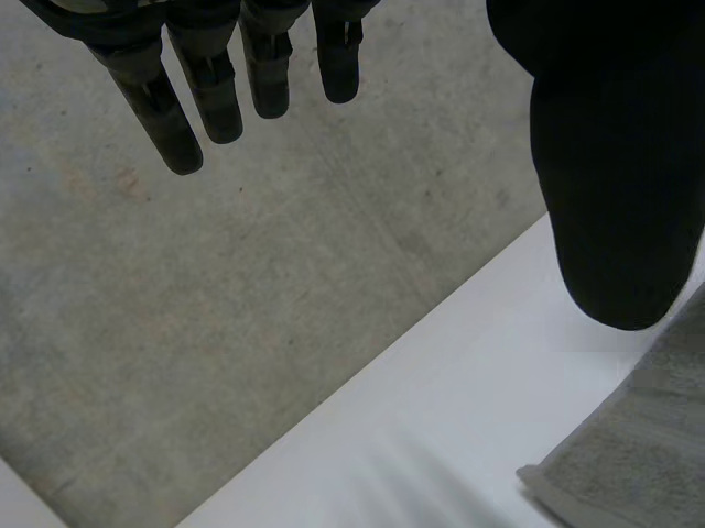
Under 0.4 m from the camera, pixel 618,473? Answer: yes
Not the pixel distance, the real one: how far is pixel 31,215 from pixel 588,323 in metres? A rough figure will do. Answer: 0.65 m
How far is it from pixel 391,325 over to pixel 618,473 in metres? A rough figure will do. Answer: 0.43 m
